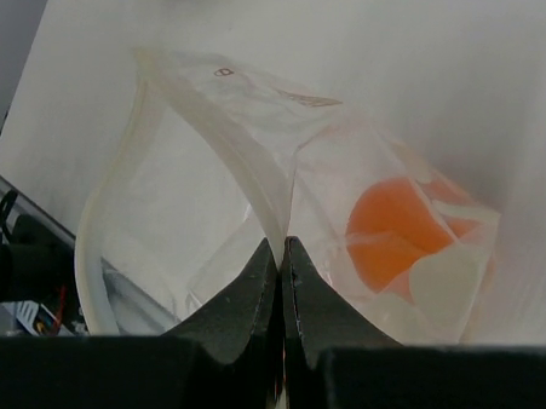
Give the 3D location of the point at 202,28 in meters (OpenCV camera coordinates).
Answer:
(-0.071, -0.179, 0.475)

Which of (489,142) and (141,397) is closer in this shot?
(141,397)

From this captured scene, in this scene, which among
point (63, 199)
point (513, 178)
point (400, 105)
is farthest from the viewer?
point (63, 199)

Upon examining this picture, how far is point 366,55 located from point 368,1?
45 millimetres

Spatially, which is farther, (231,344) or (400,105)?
(400,105)

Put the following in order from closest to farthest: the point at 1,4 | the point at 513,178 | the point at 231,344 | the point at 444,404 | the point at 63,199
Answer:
the point at 444,404 → the point at 231,344 → the point at 513,178 → the point at 63,199 → the point at 1,4

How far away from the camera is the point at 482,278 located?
1.000 ft

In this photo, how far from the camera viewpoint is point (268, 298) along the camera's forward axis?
3.86 inches

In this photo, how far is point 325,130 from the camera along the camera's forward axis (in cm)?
36.9

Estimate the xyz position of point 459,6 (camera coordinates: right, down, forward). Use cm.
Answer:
(13.5, -14.4, 33.0)

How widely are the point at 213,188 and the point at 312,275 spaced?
1.064 feet

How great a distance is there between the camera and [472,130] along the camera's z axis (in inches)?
12.51

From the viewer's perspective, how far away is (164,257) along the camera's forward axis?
0.47 metres

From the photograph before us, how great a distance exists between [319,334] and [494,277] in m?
0.26

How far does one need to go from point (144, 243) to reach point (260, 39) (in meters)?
0.23

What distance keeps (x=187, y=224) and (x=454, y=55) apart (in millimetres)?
270

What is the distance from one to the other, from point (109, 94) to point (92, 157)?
0.07 meters

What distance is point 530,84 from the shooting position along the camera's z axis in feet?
0.98

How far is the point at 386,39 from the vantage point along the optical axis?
360mm

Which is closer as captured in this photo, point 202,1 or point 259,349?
point 259,349

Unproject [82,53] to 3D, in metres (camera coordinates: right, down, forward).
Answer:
(-0.237, -0.188, 0.590)

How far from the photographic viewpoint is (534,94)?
297 mm

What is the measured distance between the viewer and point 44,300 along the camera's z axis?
544 mm
